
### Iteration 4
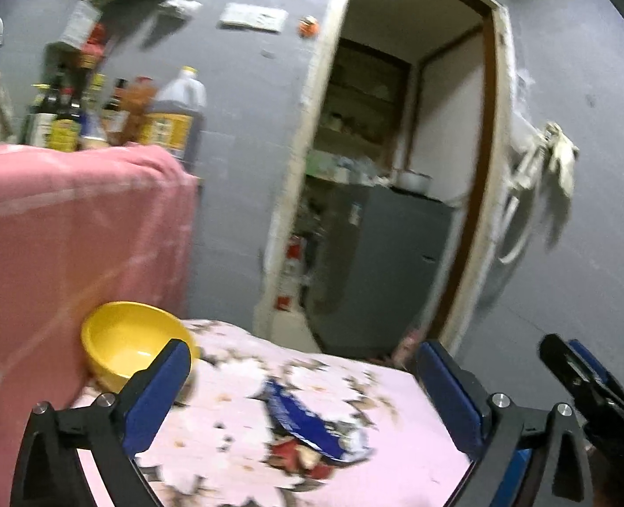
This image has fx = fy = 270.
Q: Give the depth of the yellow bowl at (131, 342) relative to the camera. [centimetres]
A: roughly 28.7 cm

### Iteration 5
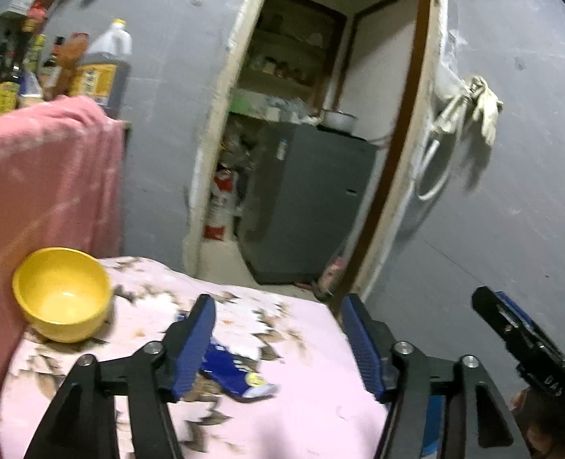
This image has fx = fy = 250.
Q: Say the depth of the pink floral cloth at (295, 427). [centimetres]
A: roughly 20.1 cm

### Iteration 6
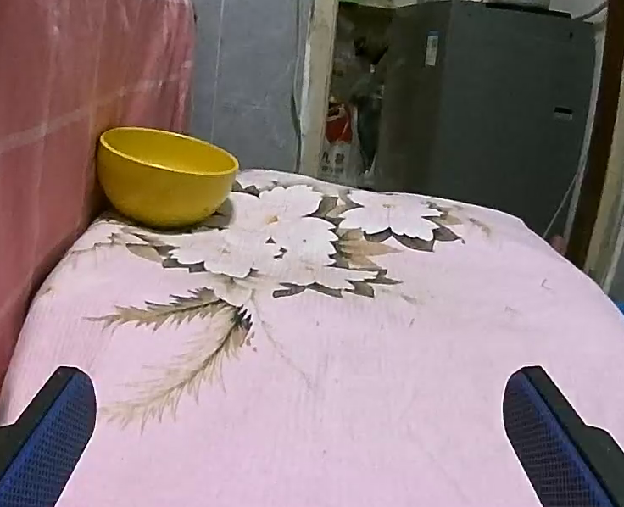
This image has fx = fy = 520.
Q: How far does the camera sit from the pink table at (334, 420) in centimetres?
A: roughly 25.9 cm
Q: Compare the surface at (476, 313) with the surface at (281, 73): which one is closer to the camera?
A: the surface at (476, 313)
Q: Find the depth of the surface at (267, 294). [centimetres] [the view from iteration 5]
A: roughly 41.6 cm
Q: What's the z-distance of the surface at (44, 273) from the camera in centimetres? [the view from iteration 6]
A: roughly 36.3 cm
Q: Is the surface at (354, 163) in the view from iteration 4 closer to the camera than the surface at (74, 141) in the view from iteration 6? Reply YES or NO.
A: NO
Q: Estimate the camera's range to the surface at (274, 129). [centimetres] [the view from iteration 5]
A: roughly 123.8 cm
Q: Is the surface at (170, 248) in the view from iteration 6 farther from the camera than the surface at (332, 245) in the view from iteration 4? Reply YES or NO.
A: NO
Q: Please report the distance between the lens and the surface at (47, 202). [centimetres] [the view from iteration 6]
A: roughly 34.5 cm
